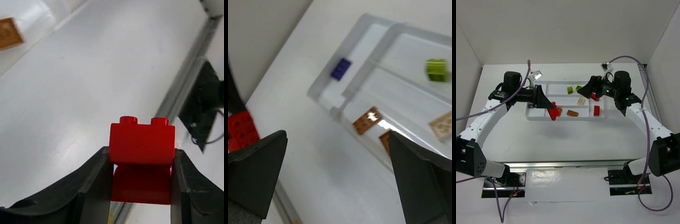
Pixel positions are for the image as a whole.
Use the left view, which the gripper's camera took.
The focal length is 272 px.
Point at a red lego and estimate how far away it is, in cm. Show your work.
Pixel: (142, 142)
Edges: (140, 203), (142, 124)
Apparent size = √((142 − 140)² + (203 − 124)²) = 79 px
True size ≈ 4.0 cm
Depth = focal length × true size / apparent size = 272 × 4.0 / 79 = 13.8 cm
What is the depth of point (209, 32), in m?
0.718
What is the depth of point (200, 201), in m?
0.077
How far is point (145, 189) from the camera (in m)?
0.137
